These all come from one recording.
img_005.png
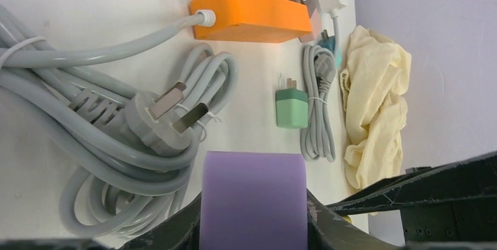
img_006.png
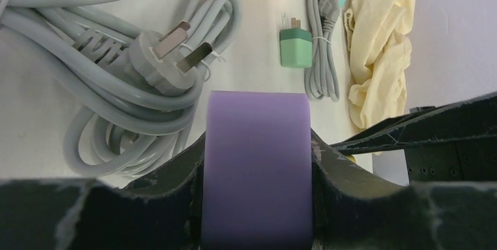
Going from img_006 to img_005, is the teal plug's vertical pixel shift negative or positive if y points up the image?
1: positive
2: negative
2
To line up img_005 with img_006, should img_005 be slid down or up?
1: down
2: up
2
